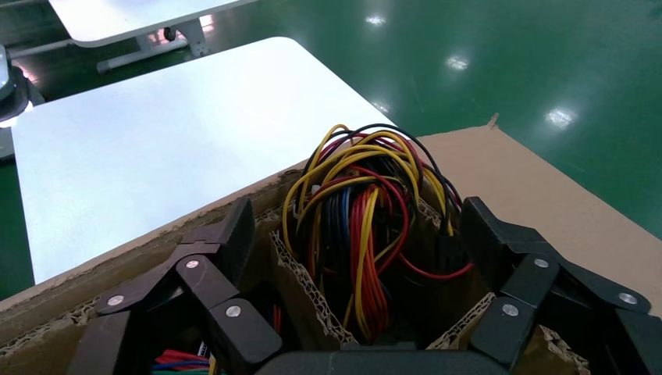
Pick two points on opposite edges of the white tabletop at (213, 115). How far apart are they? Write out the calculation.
Physical span ~ 59.1 cm
Edges: (22, 202), (324, 65)
Span in the image = sqrt((324 - 22)**2 + (202 - 65)**2) = 332 px
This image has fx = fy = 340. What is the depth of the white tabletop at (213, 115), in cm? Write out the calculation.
Distance from the camera = focal length * physical span / span in the image = 340 * 59.1 / 332 = 60.5 cm
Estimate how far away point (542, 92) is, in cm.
177.5
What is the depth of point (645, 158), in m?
1.491
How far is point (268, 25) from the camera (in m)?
2.134
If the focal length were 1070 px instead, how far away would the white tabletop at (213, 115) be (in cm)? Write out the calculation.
Distance from the camera = focal length * physical span / span in the image = 1070 * 59.1 / 332 = 190.5 cm
